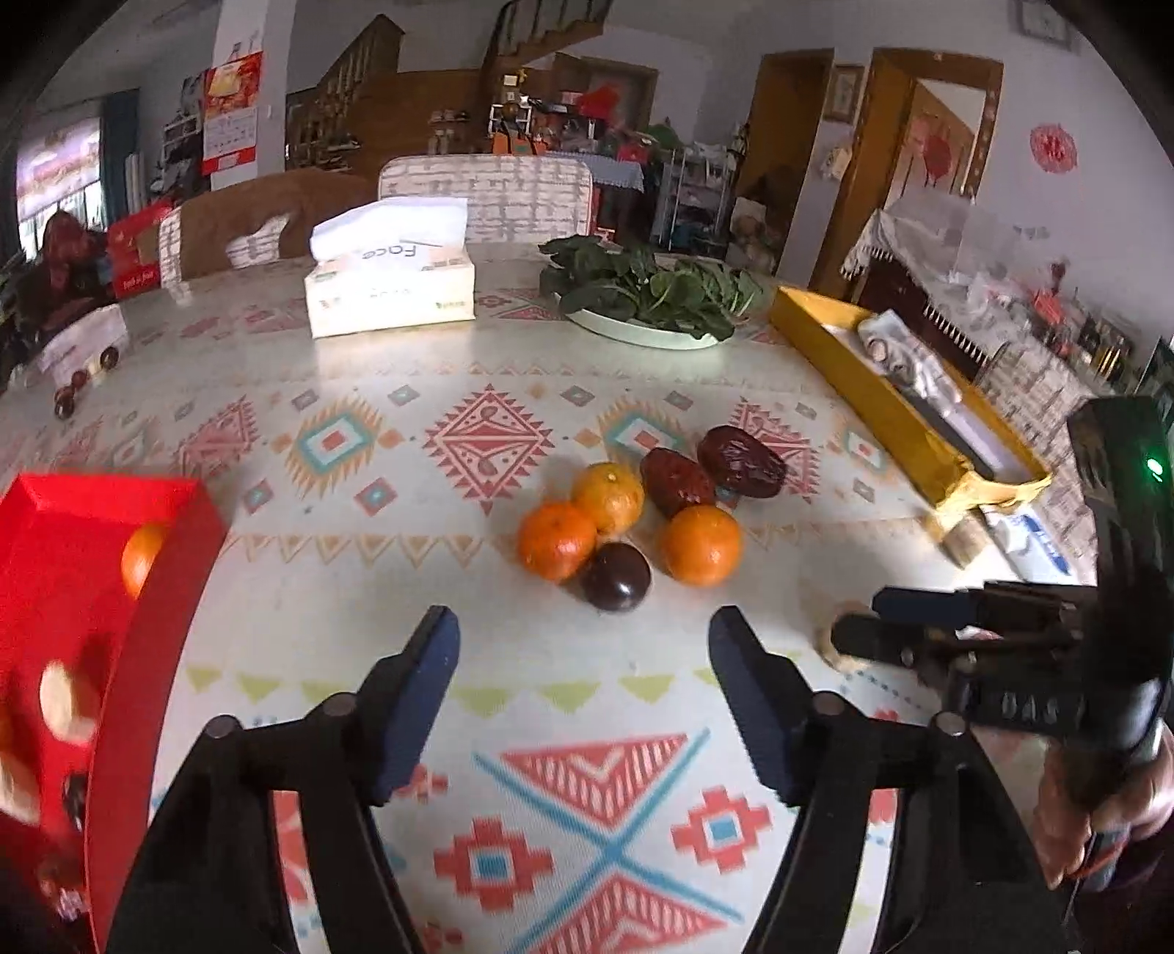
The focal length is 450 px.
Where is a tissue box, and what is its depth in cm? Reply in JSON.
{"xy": [360, 289], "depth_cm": 29.0}
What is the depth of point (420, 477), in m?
0.22
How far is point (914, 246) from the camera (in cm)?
111.0
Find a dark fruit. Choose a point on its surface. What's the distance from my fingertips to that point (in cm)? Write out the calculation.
Where the fingertips would meet: pixel (583, 612), depth ≈ 13.1 cm
Dark fruit: pixel (617, 574), depth ≈ 16.8 cm
Ahead = object depth − fingertip depth = 16.8 − 13.1 = 3.7 cm
Right of the fingertips ≈ 1.3 cm
Down from the fingertips ≈ -0.5 cm
Distance = √(ahead² + right² + down²) = √(3.7² + 1.3² + (-0.5)²) = 4.0 cm
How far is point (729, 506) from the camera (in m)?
0.23
